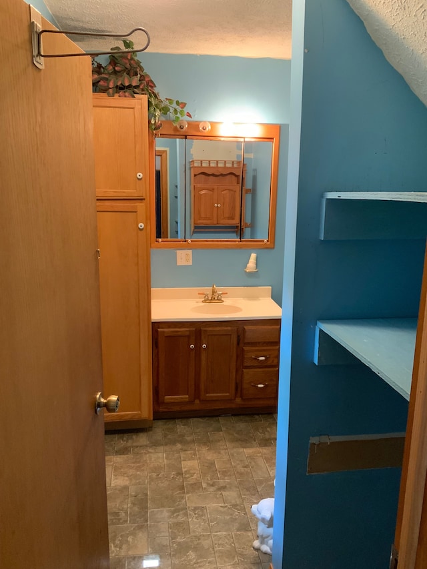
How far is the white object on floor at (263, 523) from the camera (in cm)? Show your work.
Opposite edges: (266, 498), (263, 553)
Physical size ≈ 25.7 cm
Size in the image = √((266 - 263)² + (553 - 498)²) = 55 px
Focal length ≈ 440 px
Depth = focal length × physical size / size in the image = 440 × 25.7 / 55 = 205.6 cm
